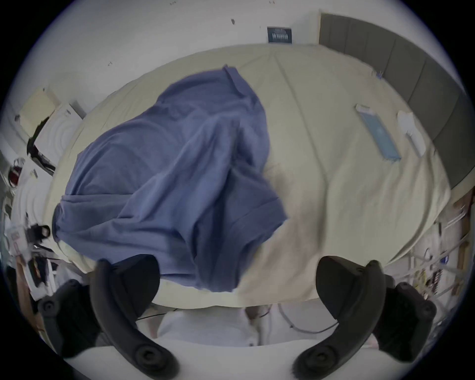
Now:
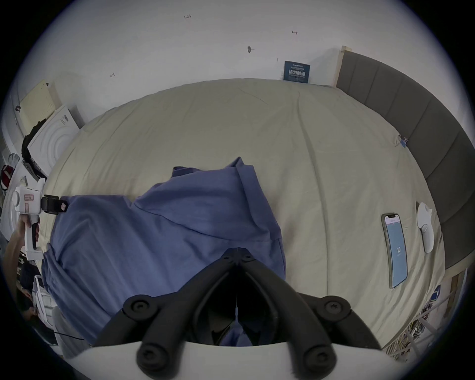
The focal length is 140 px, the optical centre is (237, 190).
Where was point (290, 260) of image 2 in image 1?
[267, 115]
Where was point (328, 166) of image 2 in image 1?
[296, 77]
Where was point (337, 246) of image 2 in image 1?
[308, 111]
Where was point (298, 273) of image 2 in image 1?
[276, 122]
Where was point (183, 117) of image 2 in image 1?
[183, 72]
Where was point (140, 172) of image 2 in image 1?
[153, 103]
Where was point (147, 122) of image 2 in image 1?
[152, 83]
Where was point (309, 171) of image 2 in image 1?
[279, 79]
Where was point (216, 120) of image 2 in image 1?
[209, 67]
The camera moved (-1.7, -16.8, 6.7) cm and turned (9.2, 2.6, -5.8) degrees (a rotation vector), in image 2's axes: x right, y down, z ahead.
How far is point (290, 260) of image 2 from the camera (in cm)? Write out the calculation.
In image 1: (267, 115)
Lens distortion: too large to triangulate
Estimated depth: about 15.4 cm
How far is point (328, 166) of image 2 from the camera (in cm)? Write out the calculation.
In image 1: (296, 77)
Lens distortion: too large to triangulate
Estimated depth: about 22.8 cm
